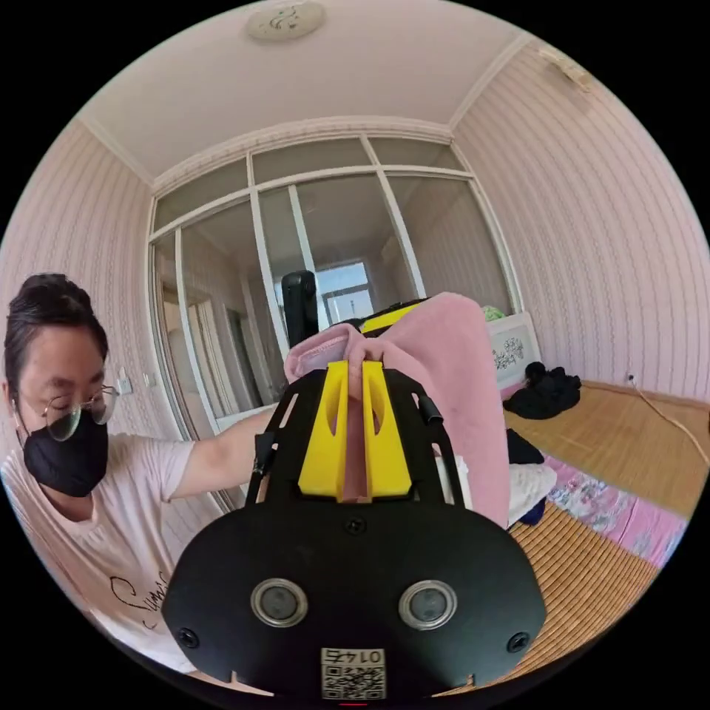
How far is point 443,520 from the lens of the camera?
1.69 inches

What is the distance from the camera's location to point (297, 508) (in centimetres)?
4.7

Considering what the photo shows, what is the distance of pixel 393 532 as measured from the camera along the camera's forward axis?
42 millimetres
